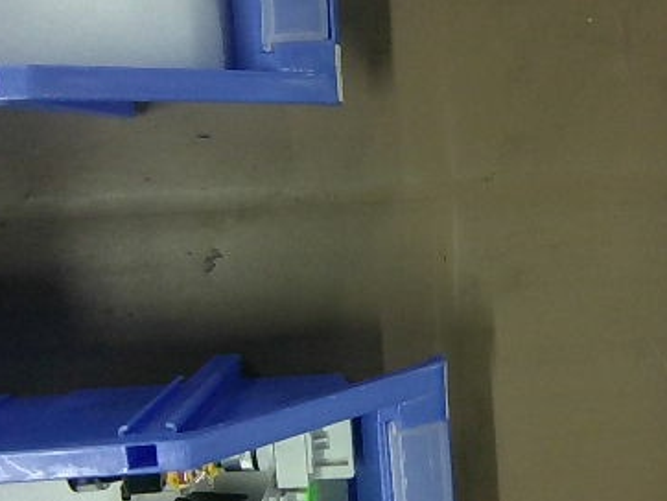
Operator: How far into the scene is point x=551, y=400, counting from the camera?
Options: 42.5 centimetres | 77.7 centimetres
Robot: 42.5 centimetres
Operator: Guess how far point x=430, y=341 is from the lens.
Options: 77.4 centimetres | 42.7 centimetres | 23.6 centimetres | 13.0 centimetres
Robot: 42.7 centimetres
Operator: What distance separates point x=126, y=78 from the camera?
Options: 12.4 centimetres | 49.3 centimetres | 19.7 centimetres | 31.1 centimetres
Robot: 31.1 centimetres
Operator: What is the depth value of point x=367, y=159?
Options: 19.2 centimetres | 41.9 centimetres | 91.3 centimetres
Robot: 41.9 centimetres
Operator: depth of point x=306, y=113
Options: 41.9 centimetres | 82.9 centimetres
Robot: 41.9 centimetres
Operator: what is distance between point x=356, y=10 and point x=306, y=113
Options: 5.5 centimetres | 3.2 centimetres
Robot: 5.5 centimetres
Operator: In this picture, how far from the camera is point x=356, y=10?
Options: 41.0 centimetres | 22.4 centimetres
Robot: 41.0 centimetres
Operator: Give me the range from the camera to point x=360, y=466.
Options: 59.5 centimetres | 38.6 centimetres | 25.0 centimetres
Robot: 38.6 centimetres
